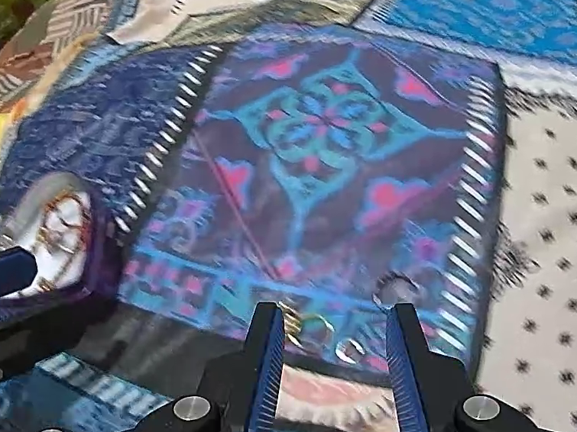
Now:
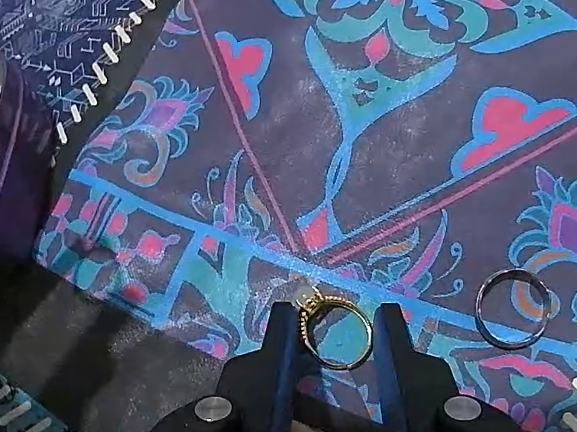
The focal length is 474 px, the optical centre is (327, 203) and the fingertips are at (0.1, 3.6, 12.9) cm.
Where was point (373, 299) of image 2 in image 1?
[321, 299]
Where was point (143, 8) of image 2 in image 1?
[165, 141]
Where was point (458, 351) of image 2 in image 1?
[369, 321]
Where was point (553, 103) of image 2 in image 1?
[413, 182]
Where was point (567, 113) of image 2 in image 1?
[421, 186]
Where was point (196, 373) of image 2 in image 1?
[226, 349]
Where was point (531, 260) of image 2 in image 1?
[405, 269]
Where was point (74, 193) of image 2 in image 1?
[139, 259]
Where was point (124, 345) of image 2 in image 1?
[183, 340]
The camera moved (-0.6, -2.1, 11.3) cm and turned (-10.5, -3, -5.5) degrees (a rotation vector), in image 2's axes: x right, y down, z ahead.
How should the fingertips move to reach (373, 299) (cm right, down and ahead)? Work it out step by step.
Same point in image 1: (321, 299)
Lens distortion: small
Corrected for the turn = (321, 299) rotated by (10.5, 3, 5.5) degrees = (341, 211)
Disparity in y = 211 - 299 = -88 px
Pixels from centre = 211 - 203 = 8 px
Depth = (focal length * move down - pixels from centre * move ahead) / disparity = (474 * (-2.1) - 8 * 11.3) / (-88) = (-995.4 - 90.4) / (-88) = -1085.8 / (-88) = 12.3 cm
Right of the camera = (x - centre x) * depth / focal length = (373 - 327) * 12.3 / 474 = 1.2 cm
Down from the camera = (y - centre y) * depth / focal length = (299 - 203) * 12.3 / 474 = 2.5 cm
From the fingertips = (right, down, depth) - fingertips = (1.2, 2.5, 12.3) - (0.1, 3.6, 12.9) = (1.1, -1.1, -0.6) cm
If I closed now, would that point be between the fingertips? maybe
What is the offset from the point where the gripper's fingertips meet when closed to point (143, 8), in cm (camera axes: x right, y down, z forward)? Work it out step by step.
Same point in image 1: (165, 141)
Lens distortion: too large to triangulate
Depth by eye ≈ 18.1 cm
Right of the camera ≈ -7.9 cm
Down from the camera ≈ -8.4 cm
From the fingertips = (right, down, depth) - fingertips = (-7.9, -8.4, 18.1) - (0.1, 3.6, 12.9) = (-8.0, -12.0, 5.2) cm
If I closed now, would that point be between the fingertips? no
